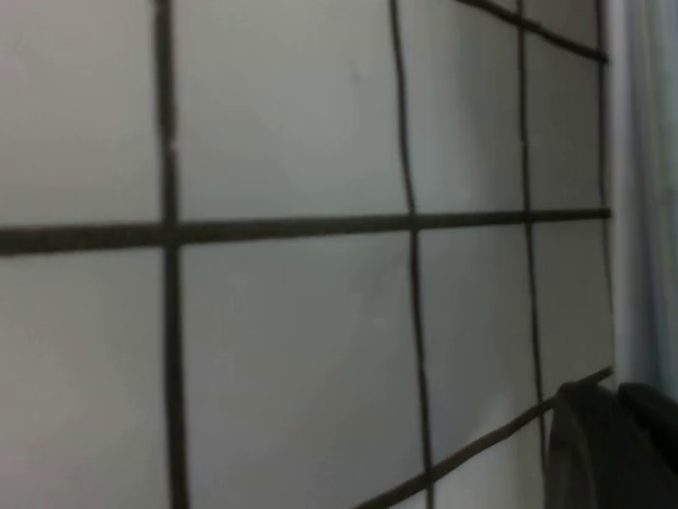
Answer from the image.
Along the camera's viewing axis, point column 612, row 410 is 10.1 centimetres out.
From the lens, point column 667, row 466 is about 8.8 centimetres away.
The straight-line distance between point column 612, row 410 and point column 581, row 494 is 1.2 centimetres.
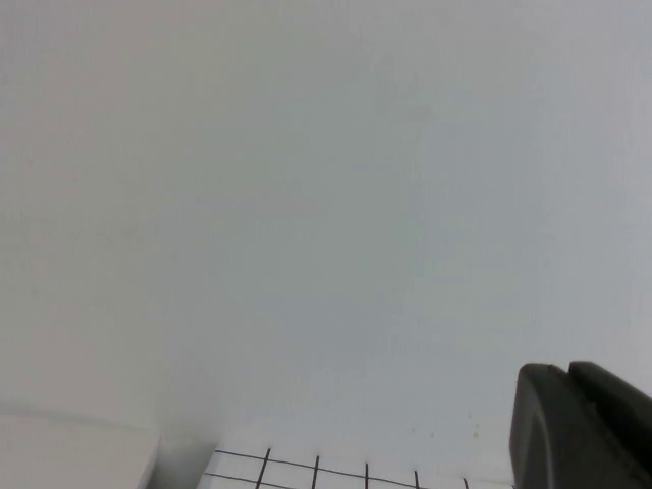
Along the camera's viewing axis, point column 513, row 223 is 53.2 centimetres out.
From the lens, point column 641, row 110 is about 49.7 centimetres away.
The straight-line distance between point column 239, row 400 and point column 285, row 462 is 7.3 centimetres.
